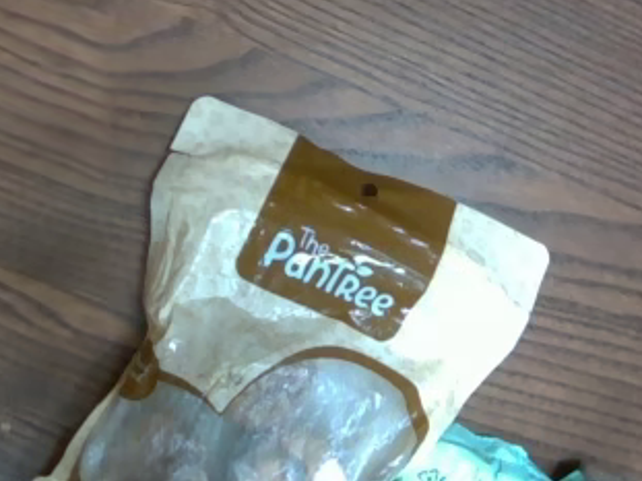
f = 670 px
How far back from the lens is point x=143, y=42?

Approximately 26.9 cm.

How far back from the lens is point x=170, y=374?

Approximately 23.2 cm.

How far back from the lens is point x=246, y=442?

Approximately 23.7 cm.

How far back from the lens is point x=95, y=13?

Approximately 26.6 cm.

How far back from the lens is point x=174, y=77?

Approximately 27.1 cm.

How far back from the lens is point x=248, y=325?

Approximately 24.3 cm.

